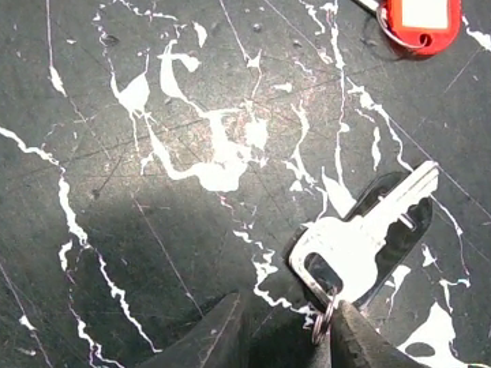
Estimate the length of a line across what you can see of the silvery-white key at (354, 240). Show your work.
Actual size ≈ 5.1 cm
Edges: (311, 289), (427, 161)
Apparent size = sqrt((427 - 311)^2 + (289 - 161)^2) = 173 px
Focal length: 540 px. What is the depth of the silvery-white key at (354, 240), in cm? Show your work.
Distance from the camera = focal length * actual size / apparent size = 540 * 5.1 / 173 = 15.9 cm
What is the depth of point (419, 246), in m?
0.163
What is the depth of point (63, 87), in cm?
13.7
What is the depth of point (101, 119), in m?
0.140
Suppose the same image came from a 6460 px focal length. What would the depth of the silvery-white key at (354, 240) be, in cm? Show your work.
Distance from the camera = focal length * actual size / apparent size = 6460 * 5.1 / 173 = 190.4 cm
